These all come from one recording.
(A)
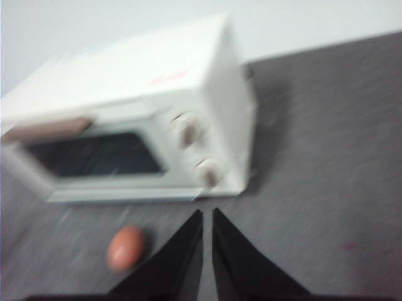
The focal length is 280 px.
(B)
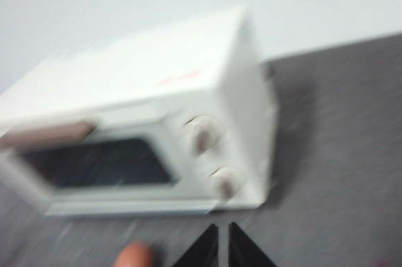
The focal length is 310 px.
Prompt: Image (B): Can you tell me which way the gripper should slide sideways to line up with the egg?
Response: left

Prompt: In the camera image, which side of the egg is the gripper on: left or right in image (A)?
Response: right

